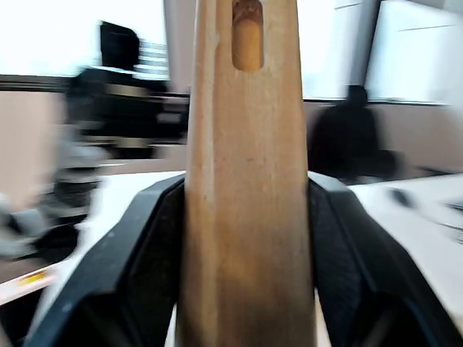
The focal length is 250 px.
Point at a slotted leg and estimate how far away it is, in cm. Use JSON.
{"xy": [245, 117], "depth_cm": 8.0}
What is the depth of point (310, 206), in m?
0.078
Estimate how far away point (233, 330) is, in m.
0.069
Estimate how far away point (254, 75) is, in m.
0.083
